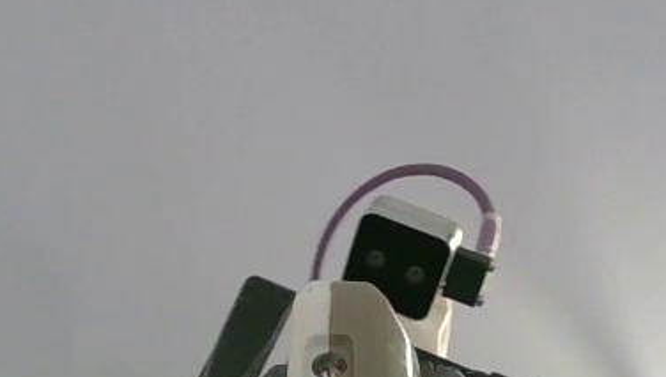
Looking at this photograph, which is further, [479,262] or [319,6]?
[319,6]

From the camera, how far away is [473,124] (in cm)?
78.4

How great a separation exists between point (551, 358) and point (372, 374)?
0.845 meters

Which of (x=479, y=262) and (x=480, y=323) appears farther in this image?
(x=480, y=323)

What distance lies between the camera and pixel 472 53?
765 mm

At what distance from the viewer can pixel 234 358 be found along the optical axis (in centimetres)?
27.6

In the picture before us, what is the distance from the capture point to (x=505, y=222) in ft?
2.707

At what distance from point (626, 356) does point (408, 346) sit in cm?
89.8

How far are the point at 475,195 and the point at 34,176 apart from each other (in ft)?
1.382

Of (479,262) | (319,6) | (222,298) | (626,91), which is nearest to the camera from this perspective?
(479,262)

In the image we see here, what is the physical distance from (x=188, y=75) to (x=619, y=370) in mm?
633

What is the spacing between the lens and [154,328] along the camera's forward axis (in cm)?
75.8

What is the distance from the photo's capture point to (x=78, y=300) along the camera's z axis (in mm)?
732

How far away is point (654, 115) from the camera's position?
2.732 ft

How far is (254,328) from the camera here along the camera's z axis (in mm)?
289

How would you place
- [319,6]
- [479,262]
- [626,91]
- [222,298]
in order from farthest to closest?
[626,91] → [222,298] → [319,6] → [479,262]

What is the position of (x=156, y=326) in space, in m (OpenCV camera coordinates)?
(-0.175, 0.138, 0.758)

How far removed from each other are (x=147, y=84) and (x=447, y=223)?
0.443 meters

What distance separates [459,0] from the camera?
748 millimetres

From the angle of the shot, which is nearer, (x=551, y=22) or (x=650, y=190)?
(x=551, y=22)

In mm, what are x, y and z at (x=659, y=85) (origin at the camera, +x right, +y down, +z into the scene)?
(355, -111, 824)

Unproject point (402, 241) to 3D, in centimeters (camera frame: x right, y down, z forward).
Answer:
(3.0, 2.3, 31.8)

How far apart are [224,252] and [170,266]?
0.173ft
